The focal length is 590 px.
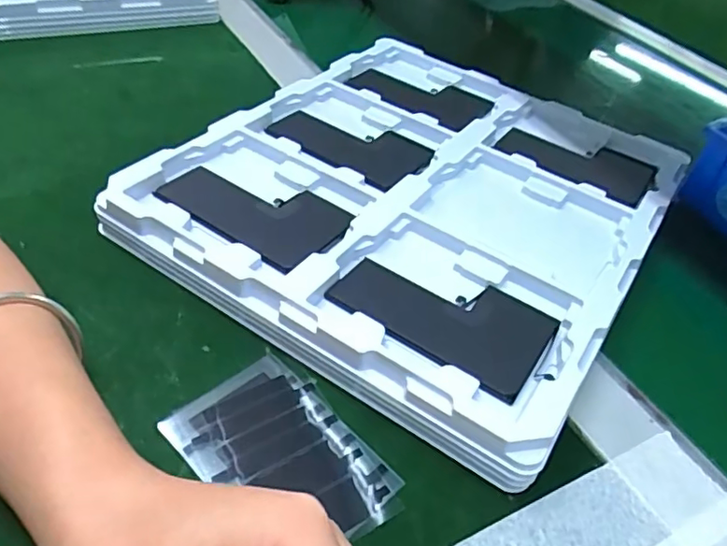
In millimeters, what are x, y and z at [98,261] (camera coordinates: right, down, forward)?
(-155, -7, 343)

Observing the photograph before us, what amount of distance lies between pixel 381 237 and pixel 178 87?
0.895ft

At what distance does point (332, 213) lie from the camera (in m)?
0.361

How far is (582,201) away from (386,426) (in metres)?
0.218

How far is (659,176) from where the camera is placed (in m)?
0.435

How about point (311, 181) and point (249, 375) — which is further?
point (311, 181)

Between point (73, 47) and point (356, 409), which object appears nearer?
point (356, 409)

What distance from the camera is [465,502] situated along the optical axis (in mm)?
258

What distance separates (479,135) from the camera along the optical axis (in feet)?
1.432

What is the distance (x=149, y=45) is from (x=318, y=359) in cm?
42.6

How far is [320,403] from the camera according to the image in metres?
0.288

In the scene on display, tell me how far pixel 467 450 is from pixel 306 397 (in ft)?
0.265

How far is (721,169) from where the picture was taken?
1.355 ft

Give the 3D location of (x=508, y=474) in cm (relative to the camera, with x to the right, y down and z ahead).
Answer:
(6.3, 8.8, 25.6)

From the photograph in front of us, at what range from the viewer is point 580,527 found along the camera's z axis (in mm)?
258

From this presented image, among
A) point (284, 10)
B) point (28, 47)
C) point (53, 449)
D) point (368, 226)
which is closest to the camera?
point (53, 449)

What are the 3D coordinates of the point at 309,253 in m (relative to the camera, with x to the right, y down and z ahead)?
(-0.029, -0.010, 0.319)

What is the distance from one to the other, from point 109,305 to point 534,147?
329 mm

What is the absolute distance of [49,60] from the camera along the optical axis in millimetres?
511

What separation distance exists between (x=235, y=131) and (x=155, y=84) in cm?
15.1

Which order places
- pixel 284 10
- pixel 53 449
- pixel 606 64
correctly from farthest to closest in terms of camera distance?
1. pixel 606 64
2. pixel 284 10
3. pixel 53 449

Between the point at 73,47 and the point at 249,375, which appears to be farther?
the point at 73,47

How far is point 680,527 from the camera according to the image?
0.262 m
